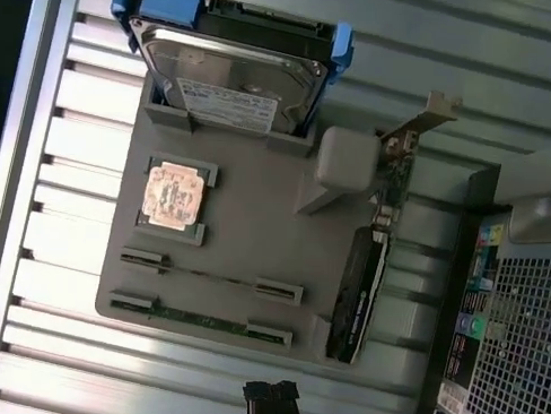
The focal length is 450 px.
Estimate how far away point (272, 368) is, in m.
0.370
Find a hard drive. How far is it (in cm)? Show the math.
Position in the image: (244, 67)
Opposite edges: (129, 36), (325, 86)
Size in the image = √((325 − 129)² + (86 − 36)²) = 202 px
Physical size ≈ 10.7 cm
Depth = focal length × physical size ÷ size in the image = 450 × 10.7 ÷ 202 = 23.8 cm
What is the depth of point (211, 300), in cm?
35.8
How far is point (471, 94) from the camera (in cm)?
36.9
